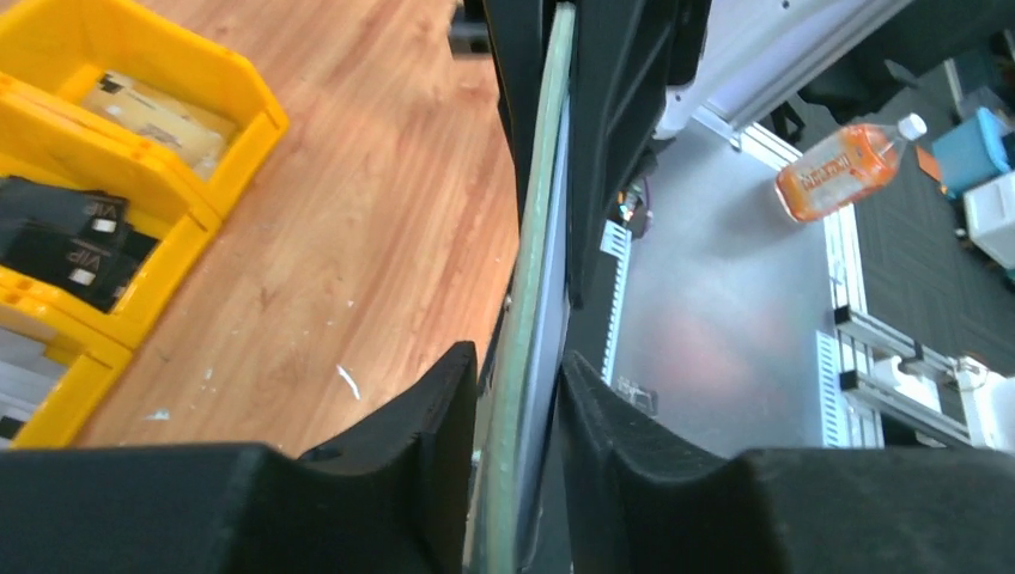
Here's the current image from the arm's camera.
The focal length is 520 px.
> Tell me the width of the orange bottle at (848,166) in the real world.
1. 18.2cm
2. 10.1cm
2.
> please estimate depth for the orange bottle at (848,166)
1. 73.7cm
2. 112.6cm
1.
